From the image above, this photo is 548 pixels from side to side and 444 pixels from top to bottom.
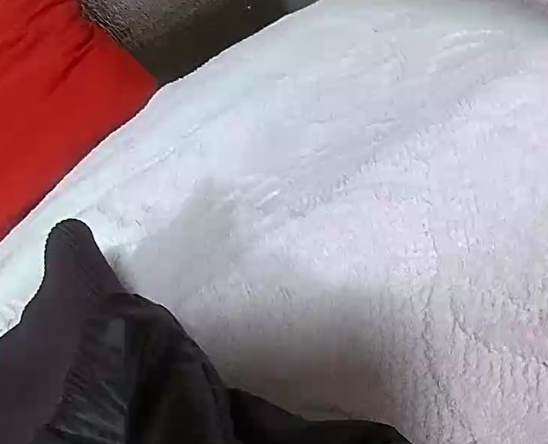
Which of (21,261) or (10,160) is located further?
(10,160)

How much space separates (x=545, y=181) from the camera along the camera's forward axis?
0.460 feet

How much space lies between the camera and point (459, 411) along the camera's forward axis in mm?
107

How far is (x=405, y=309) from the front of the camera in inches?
5.32

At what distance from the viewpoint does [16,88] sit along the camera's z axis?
1.385ft

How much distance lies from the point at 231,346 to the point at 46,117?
372 millimetres

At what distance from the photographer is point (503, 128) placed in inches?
6.46

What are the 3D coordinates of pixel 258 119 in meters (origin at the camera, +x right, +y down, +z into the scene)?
(-0.007, -0.060, 0.261)

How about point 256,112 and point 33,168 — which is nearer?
point 256,112

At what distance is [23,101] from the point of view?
0.420m

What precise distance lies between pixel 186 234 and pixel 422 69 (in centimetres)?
14.6

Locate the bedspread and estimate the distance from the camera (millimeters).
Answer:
[517,257], 128 millimeters

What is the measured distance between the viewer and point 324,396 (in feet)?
0.418

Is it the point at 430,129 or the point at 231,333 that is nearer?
the point at 231,333

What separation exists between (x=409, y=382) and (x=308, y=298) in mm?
49

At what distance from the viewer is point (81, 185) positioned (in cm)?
33.6

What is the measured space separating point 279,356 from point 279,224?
0.060 metres

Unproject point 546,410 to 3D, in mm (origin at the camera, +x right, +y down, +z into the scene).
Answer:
(73, 42, 96)
